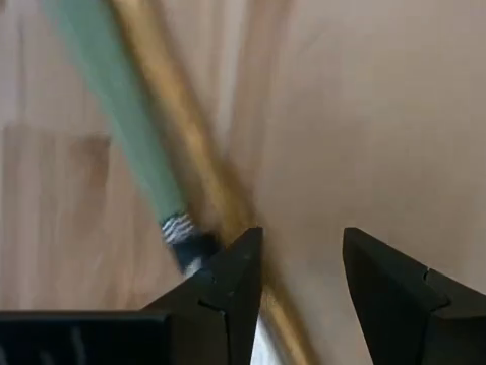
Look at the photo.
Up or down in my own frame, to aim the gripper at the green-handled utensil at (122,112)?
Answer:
Up.
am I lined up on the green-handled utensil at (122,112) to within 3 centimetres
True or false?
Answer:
False.
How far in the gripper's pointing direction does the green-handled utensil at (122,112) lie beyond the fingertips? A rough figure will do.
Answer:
~0.02 metres.
